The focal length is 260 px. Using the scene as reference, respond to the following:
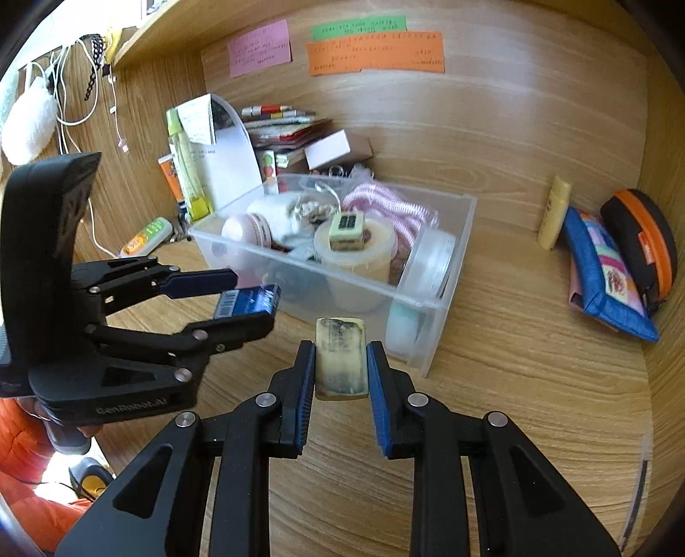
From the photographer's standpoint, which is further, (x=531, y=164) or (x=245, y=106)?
(x=245, y=106)

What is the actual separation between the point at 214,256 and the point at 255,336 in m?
0.145

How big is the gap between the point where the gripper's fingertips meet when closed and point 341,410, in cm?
6.8

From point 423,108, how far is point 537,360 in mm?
337

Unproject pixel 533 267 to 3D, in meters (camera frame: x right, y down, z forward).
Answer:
(0.240, -0.021, 0.261)

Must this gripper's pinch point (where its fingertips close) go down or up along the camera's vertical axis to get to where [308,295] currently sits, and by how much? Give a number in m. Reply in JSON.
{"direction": "up", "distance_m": 0.028}

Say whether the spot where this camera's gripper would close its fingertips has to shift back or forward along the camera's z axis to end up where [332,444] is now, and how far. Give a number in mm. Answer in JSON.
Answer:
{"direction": "forward", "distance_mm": 24}

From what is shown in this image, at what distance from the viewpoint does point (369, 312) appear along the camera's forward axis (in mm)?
175

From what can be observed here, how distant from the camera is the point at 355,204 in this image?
10.83 inches

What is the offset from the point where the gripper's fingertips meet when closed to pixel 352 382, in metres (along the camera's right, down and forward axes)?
(0.005, 0.007, -0.016)

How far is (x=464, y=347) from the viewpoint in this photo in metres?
0.199

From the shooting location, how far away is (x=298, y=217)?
244 millimetres

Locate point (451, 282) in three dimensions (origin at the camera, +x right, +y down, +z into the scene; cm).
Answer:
(6.7, -0.1, 14.6)

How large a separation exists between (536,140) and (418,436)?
0.380 meters

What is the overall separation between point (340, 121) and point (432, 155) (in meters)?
0.155

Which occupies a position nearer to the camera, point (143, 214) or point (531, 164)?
point (531, 164)

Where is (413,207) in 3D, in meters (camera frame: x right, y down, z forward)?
(0.069, -0.070, 0.228)

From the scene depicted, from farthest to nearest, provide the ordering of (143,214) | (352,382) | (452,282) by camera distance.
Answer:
(143,214) → (452,282) → (352,382)

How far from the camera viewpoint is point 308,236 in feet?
0.838

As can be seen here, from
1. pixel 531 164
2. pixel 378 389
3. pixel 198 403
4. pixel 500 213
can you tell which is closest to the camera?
pixel 378 389

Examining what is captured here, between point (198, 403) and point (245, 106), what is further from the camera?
point (245, 106)

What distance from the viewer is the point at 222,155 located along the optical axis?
1.152 feet

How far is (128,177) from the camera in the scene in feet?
1.102

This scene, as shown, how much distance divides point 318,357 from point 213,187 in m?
0.410

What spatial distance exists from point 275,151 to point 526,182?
1.189ft

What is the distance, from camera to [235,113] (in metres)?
0.269

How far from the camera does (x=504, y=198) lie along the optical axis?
0.316m
